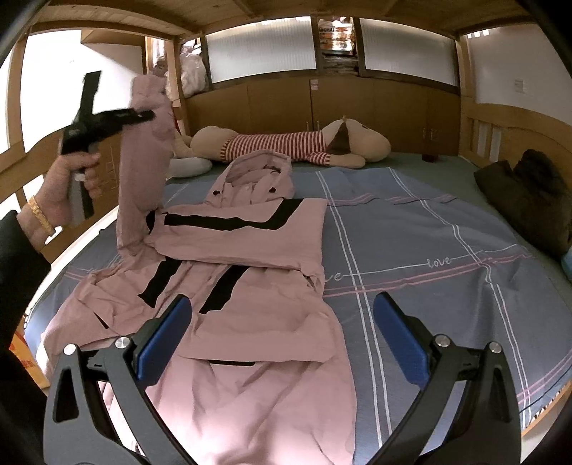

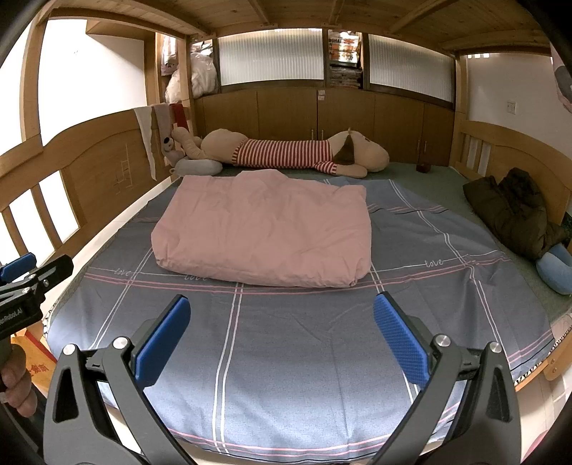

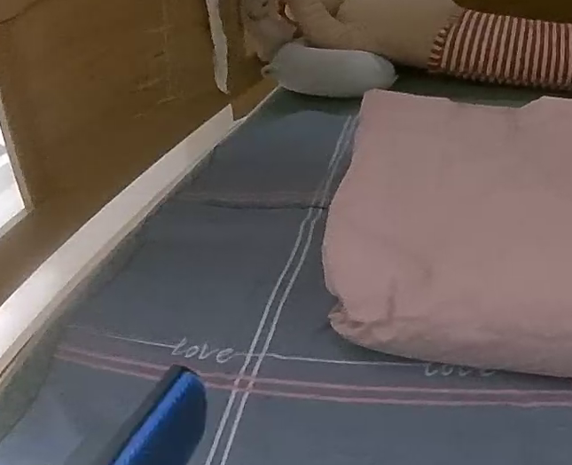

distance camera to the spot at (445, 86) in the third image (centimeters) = 111.1
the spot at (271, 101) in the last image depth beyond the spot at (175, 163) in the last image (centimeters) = 24.2
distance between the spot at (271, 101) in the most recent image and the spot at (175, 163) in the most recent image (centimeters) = 33.3
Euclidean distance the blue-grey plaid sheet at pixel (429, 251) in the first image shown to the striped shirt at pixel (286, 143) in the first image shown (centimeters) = 82.7
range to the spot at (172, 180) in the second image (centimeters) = 115.9
